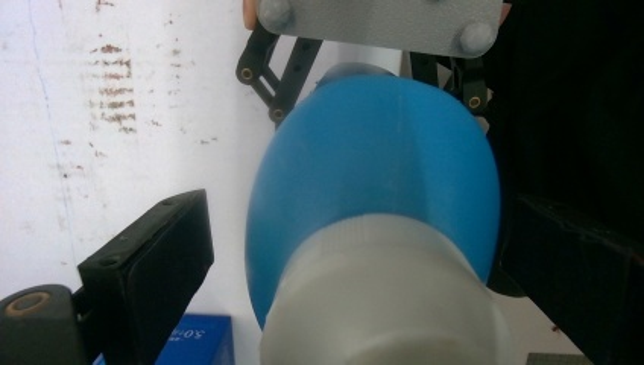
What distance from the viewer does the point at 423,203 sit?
2.79 inches

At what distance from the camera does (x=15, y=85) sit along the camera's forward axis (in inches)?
11.10

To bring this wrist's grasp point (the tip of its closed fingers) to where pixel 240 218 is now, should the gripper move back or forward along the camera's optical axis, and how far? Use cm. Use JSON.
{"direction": "forward", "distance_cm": 20.0}

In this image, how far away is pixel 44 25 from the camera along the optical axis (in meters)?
0.268

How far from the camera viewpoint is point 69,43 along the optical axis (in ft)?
0.890

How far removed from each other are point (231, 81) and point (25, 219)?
248 millimetres

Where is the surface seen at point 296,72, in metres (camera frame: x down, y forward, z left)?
(-0.048, 0.143, 0.011)

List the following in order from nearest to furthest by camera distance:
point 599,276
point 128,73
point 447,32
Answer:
point 599,276
point 447,32
point 128,73

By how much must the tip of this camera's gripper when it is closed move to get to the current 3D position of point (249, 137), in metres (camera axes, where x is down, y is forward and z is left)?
(-0.047, 0.178, 0.074)

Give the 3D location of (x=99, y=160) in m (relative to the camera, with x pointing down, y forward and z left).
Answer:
(-0.021, 0.300, 0.204)

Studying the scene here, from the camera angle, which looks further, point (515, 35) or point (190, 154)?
point (515, 35)

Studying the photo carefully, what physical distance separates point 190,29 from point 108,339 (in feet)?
0.868

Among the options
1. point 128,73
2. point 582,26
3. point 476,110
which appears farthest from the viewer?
point 582,26

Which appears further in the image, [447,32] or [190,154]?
[190,154]

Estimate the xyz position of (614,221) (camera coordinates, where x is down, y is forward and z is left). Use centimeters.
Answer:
(3.6, 31.0, -27.6)

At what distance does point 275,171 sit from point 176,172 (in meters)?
0.254

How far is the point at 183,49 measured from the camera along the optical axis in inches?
10.69

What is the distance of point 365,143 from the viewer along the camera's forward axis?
2.86 inches

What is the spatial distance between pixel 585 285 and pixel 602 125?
321 millimetres

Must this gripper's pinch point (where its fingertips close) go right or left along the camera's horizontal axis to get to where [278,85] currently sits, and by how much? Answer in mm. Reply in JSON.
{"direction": "left", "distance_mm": 29}

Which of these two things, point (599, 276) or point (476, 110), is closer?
point (599, 276)

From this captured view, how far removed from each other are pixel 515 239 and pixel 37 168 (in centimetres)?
38.4

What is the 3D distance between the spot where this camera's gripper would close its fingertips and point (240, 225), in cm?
22.3

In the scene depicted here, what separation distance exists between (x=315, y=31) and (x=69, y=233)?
0.351 m

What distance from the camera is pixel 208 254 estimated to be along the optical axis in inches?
3.87

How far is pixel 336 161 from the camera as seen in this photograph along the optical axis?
0.239ft

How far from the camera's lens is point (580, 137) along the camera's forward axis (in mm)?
320
